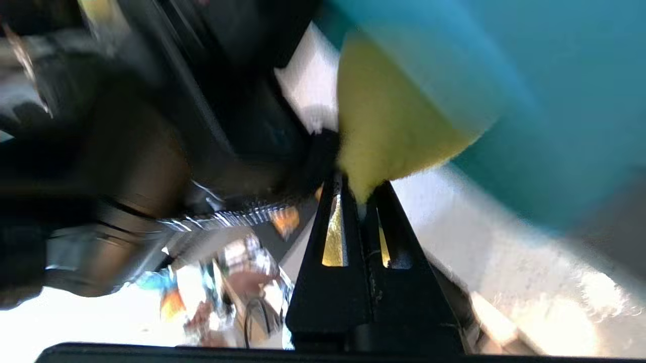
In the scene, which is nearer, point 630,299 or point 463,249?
point 630,299

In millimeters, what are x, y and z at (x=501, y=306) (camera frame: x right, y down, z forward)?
(167, 116, 302)

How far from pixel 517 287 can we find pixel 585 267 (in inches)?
2.40

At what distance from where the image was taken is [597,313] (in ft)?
0.800

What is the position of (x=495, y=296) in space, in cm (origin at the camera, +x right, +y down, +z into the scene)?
(16.2, 10.7, 30.4)

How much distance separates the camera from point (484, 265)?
0.305 metres

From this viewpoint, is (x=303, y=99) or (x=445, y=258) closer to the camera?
(x=445, y=258)

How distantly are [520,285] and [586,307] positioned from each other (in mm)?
47

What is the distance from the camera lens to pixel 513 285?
11.34 inches

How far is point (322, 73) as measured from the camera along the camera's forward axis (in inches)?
15.62

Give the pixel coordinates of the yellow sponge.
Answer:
(388,126)

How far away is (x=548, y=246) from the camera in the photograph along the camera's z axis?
255 mm

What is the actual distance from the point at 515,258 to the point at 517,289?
0.098 feet

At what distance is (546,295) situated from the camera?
26.8 centimetres

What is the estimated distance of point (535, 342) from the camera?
285 mm

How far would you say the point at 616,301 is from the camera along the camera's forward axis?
231 millimetres

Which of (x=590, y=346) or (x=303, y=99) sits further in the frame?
(x=303, y=99)

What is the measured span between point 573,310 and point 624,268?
56 millimetres
